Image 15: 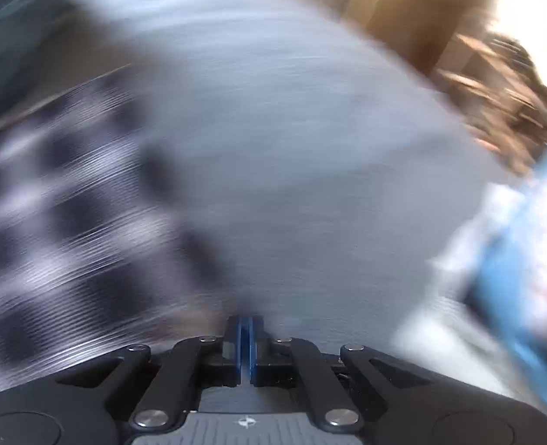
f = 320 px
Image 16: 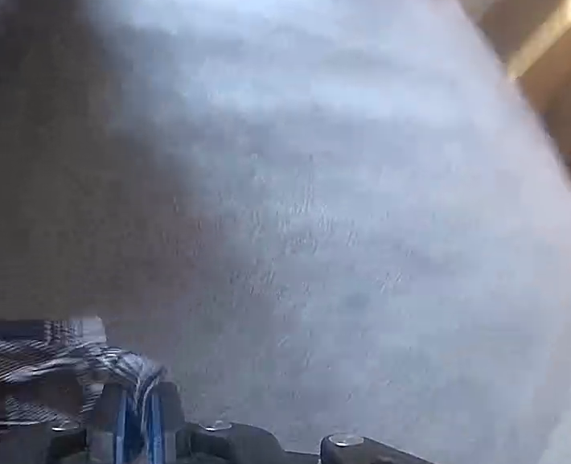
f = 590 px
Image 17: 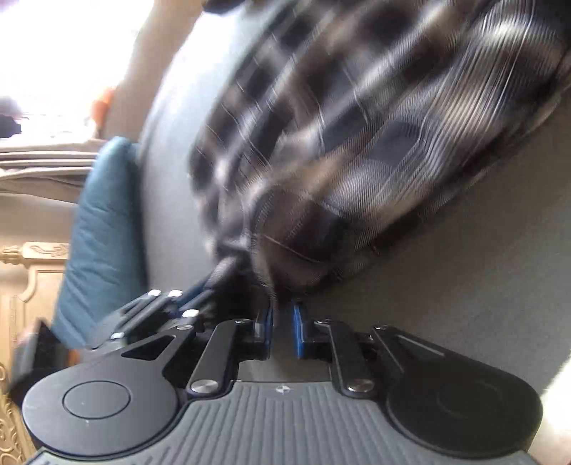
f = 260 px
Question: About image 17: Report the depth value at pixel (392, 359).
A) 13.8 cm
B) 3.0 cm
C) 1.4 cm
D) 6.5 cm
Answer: D

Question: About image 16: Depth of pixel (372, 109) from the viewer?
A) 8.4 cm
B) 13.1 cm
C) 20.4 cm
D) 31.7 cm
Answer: D

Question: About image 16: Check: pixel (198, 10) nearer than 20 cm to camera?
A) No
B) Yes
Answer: A

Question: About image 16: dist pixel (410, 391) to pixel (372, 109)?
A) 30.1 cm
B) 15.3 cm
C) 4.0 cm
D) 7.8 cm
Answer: B

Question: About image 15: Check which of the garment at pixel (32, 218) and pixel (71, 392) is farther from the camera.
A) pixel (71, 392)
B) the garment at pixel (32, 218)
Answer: B

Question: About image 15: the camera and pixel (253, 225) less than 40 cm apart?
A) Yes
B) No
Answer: A

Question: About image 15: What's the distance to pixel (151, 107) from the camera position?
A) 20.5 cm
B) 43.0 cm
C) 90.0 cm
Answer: A

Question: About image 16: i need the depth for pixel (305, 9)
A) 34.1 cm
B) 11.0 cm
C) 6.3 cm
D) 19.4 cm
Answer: A

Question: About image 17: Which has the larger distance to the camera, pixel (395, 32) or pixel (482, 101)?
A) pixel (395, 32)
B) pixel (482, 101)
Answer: A

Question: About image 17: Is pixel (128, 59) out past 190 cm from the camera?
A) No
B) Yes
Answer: A

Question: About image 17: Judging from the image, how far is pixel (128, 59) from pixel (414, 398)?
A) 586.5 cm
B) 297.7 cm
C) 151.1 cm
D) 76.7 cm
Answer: C

